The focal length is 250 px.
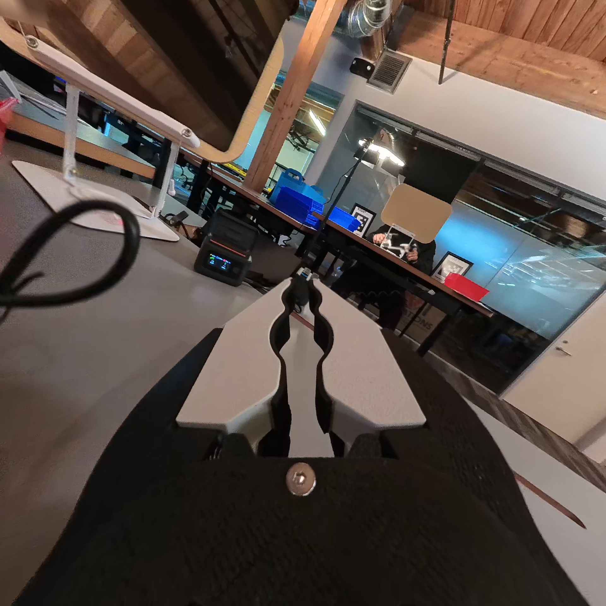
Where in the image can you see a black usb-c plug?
[299, 293]

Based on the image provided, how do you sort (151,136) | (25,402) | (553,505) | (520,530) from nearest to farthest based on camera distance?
1. (520,530)
2. (25,402)
3. (553,505)
4. (151,136)

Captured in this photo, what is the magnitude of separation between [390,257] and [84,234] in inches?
57.33

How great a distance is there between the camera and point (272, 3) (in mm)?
389

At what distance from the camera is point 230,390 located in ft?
0.239

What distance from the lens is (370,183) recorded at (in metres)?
3.631

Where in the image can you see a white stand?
(117,195)

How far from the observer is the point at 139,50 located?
35.6cm

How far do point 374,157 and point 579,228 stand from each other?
307.0 cm

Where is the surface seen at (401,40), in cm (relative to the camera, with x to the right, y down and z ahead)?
(122.4, -325.0, 314.5)

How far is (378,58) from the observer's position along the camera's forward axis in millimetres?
3301

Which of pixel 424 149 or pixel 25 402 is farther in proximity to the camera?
pixel 424 149

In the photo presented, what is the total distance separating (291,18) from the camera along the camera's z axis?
349.4 centimetres

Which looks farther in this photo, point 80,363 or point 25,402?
point 80,363

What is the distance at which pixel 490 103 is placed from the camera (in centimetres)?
295.0

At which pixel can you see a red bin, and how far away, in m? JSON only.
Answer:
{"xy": [465, 285], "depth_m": 1.653}

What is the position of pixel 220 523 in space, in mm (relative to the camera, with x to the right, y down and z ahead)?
(-15, 39, 45)

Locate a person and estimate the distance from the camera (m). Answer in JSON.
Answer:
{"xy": [427, 258], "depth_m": 2.078}

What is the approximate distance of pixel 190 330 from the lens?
26.1cm

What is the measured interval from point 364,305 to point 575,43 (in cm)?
333.8

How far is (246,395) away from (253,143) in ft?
16.093
